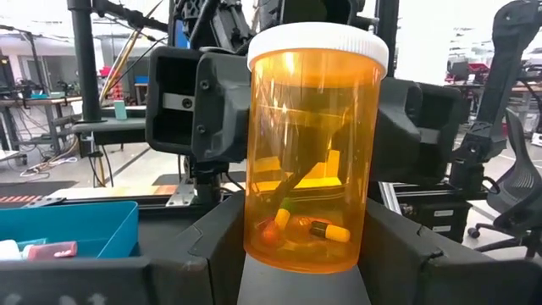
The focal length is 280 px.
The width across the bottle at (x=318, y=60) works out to 3.7 centimeters.
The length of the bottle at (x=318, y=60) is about 6.9 centimeters.
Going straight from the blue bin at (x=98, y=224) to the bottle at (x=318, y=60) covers 52.6 centimeters.
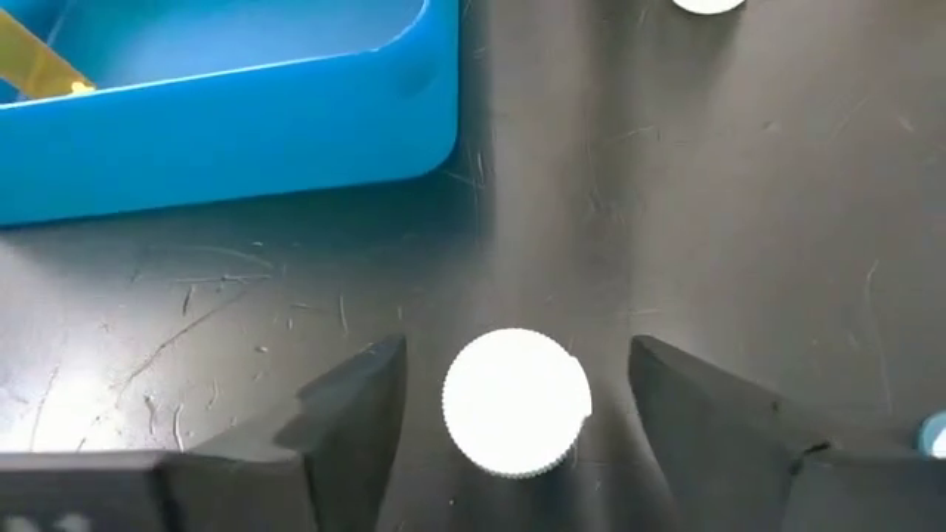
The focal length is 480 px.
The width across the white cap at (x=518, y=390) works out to 2.5 centimeters.
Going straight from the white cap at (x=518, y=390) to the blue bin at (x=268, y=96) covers 11.3 centimeters.
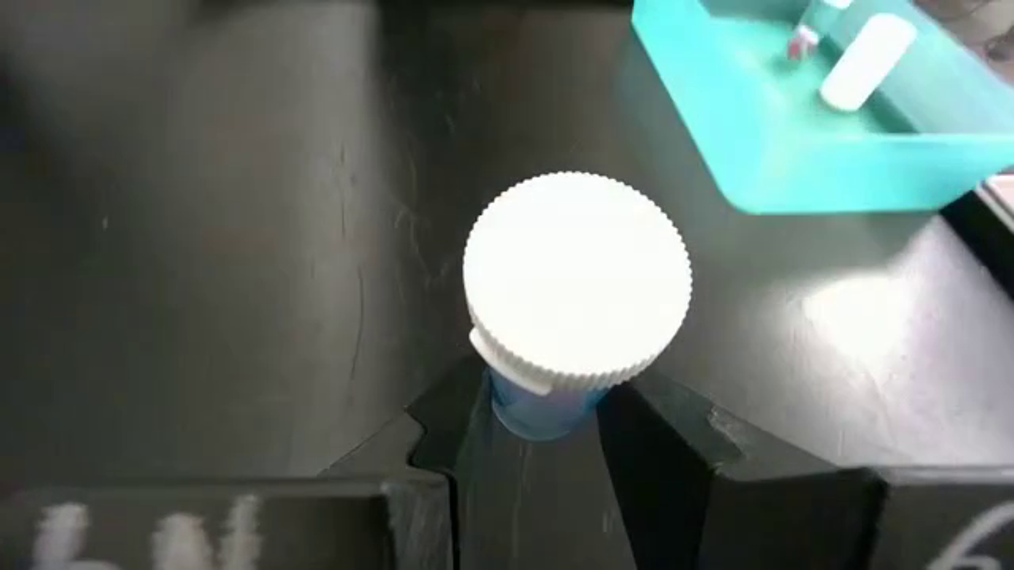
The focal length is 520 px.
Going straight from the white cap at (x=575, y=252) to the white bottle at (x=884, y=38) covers 43.2 centimeters.
